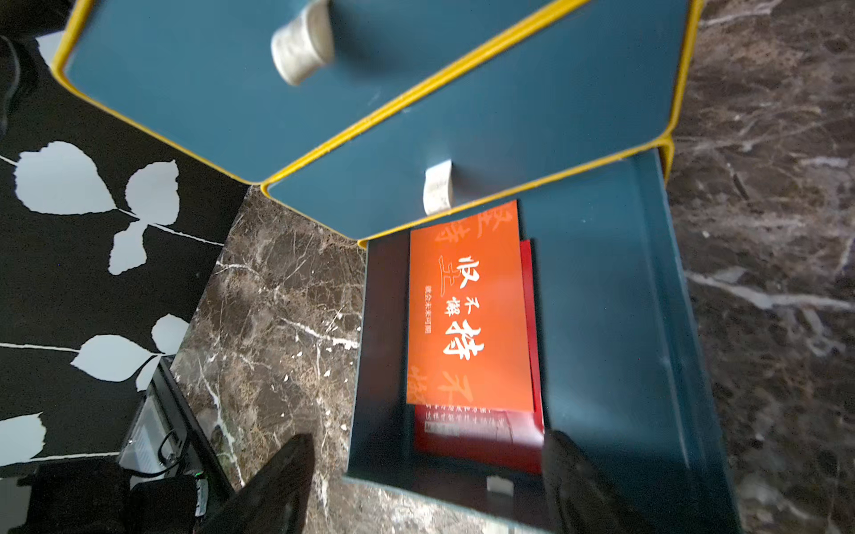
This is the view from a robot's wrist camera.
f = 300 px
**Question:** The drawer @ (574,99) — how far ahead of the fingertips along the approach axis? [centimeters]
**Answer:** approximately 6.5 centimetres

**Question:** What's the lateral misalignment of the orange postcard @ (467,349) relative to the jaws? [centimeters]
**Answer:** right by 3.3 centimetres

**Question:** Give the vertical distance between the gripper's pointing direction and the drawer @ (574,99) in the hand-mounted camera view. [centimeters]
**Answer:** up by 9.3 centimetres

**Question:** You're trying to reach the drawer @ (574,99). Move left or right?
**Answer:** right

**Question:** Tell me the along-axis distance from the gripper's tips to the orange postcard. [centimeters]
**Answer:** approximately 11.7 centimetres

